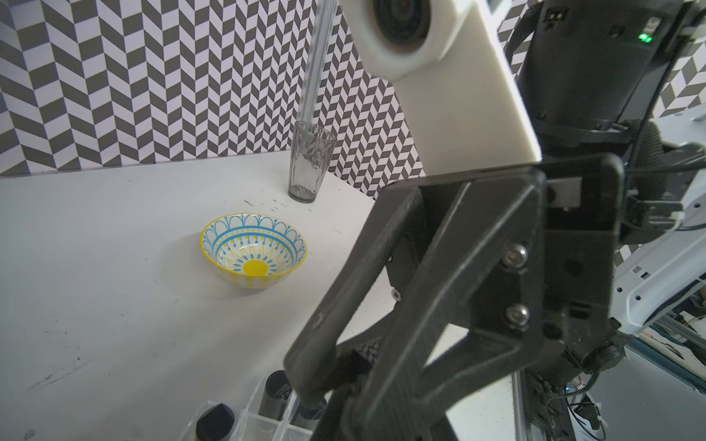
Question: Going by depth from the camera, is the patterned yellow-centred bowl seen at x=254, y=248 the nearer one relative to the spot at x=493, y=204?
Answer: No

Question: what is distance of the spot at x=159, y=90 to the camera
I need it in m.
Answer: 0.418m, roughly.

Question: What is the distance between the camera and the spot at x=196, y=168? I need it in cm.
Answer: Around 47.4cm.

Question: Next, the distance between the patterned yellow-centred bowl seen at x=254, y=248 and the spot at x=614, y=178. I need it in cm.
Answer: My estimate is 37.8cm.

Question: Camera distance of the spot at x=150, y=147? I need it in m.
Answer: Somewhere near 0.444m.

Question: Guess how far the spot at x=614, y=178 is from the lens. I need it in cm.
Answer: Close to 7.7cm.

